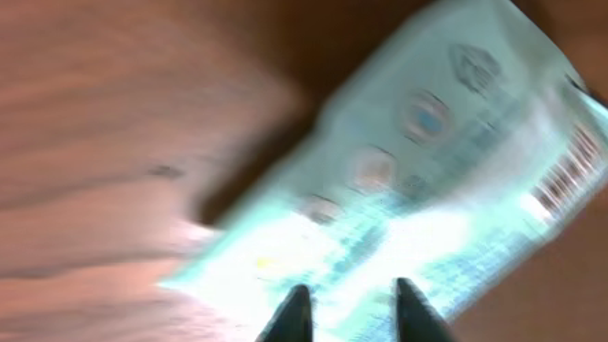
The straight-line distance between the gripper tips and the green pack at <464, 147> is 5.5 centimeters.
